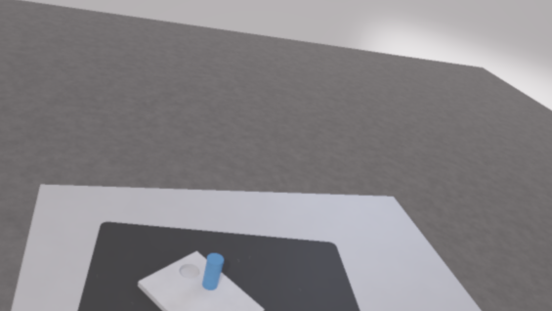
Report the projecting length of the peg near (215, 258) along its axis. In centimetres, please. Roughly 5.5 centimeters.
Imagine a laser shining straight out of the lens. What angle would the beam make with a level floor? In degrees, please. Roughly 29 degrees.
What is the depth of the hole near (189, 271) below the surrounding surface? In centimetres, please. Roughly 0.9 centimeters.
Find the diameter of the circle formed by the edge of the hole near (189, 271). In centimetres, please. Roughly 3.3 centimeters.
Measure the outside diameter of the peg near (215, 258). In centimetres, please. Roughly 2.5 centimeters.
